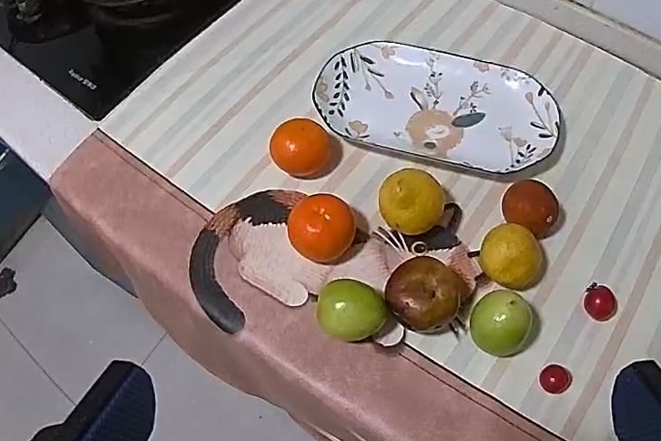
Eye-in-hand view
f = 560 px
(1) Going by the picture, should the empty oval patterned plate at column 437, row 120 be shifted left or right to make it less off-centre?
Solution: Left
(2) If this photo were printed and then turned round through a full circle, which side would the empty oval patterned plate at column 437, row 120 be on, left or right?
Solution: Right
(3) Printing this photo line by line beginning at the top, would the brown pear start printing later than the dark orange fruit at column 530, row 207?
Solution: Yes
(4) Suppose the brown pear stays put and the dark orange fruit at column 530, row 207 gets nudged away from it. Seen from the camera, does the dark orange fruit at column 530, row 207 slide right or left?
Solution: Right
(5) After mirroring the image left-to-right, is the dark orange fruit at column 530, row 207 on the left or right side?
Solution: Left
